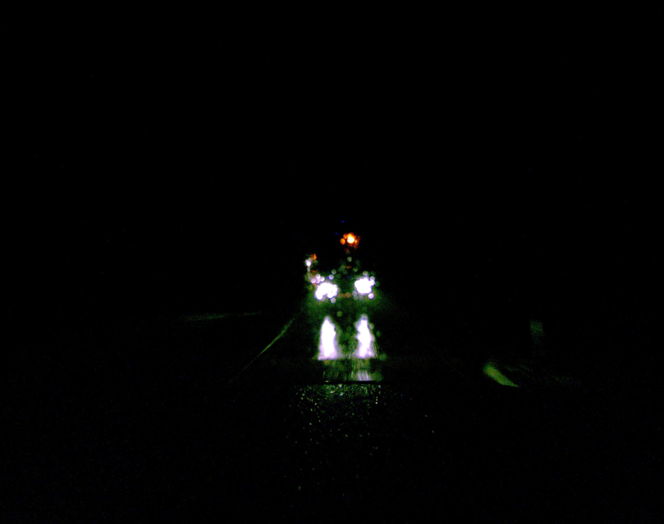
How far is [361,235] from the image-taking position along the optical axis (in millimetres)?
39313

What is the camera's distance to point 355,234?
40818mm

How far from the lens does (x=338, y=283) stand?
9.80 m

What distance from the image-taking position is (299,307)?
9.67 m

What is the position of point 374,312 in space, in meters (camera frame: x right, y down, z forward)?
(1.49, 1.74, 8.50)

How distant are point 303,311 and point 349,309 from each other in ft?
6.08

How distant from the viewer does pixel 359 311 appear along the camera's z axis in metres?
8.87

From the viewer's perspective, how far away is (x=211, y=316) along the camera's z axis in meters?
7.92

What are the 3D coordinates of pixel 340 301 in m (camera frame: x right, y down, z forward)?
(0.27, 1.42, 8.91)

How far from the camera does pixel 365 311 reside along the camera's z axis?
28.7 feet

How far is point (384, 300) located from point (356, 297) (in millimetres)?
2330

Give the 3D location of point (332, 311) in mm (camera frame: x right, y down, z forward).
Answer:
(-20, 1844, 9101)

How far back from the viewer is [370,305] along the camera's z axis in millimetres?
10007

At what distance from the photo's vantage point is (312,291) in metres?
16.5
